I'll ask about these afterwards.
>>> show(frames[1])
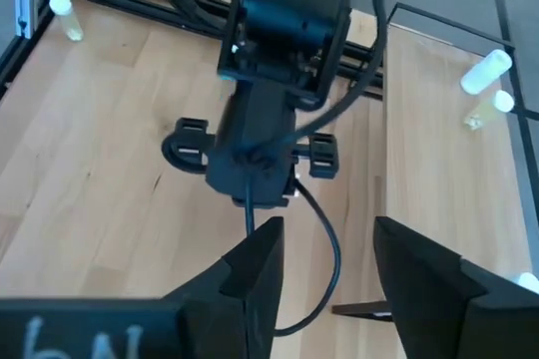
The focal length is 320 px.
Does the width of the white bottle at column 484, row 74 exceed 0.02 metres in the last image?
yes
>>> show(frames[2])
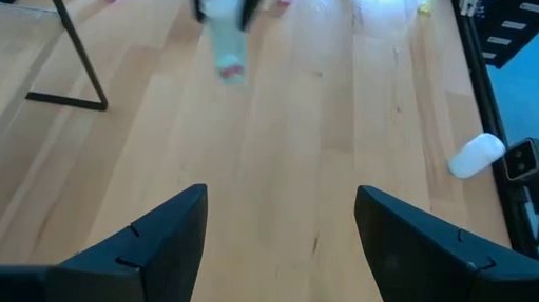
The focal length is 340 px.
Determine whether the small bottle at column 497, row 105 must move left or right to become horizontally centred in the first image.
left
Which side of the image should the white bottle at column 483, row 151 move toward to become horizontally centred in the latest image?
left
